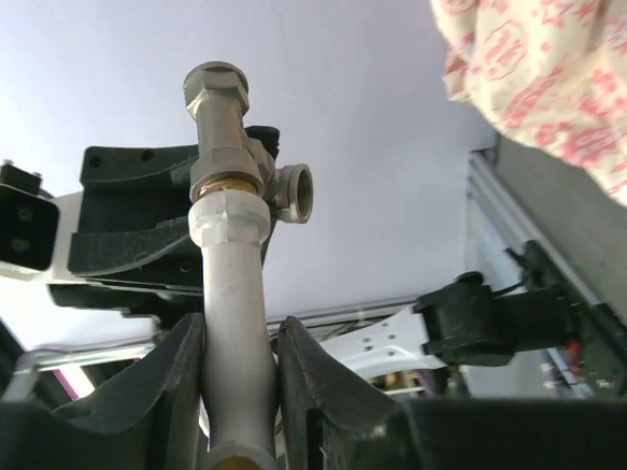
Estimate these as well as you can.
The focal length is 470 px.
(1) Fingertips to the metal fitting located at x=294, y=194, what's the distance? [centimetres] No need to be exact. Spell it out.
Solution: six centimetres
